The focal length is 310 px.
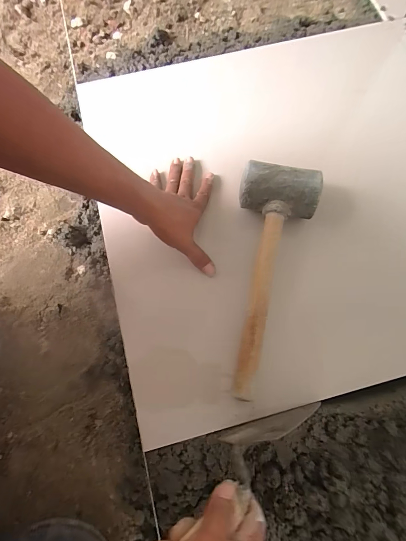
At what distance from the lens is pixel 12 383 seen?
1.394ft

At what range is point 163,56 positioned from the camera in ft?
1.876

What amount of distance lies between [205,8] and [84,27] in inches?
10.29

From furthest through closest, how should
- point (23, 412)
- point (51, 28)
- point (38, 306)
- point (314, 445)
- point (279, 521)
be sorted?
point (51, 28)
point (38, 306)
point (23, 412)
point (314, 445)
point (279, 521)

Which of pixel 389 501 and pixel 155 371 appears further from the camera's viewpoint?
pixel 155 371

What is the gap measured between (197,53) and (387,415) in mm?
646

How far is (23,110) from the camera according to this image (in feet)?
0.807

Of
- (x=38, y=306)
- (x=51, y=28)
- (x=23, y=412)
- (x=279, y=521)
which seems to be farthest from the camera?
(x=51, y=28)

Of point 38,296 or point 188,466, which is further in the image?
point 38,296

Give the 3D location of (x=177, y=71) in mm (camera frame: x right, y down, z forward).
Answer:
(-48, -368, 568)

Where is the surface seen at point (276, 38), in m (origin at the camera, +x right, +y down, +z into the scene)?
(0.137, -0.435, 0.577)

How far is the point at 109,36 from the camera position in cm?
64.8

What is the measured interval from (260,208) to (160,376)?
0.537 metres

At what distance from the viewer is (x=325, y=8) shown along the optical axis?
2.128 feet

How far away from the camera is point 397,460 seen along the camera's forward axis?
36.9 cm

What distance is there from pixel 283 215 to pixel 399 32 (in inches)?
18.45

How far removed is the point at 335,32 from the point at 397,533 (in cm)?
76.1

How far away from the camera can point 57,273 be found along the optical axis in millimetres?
497

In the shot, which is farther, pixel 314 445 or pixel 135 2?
pixel 135 2

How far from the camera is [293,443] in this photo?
1.205ft

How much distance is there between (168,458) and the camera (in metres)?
0.369

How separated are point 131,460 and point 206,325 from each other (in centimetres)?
40.8

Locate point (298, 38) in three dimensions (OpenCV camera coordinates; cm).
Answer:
(17.8, -43.3, 57.5)
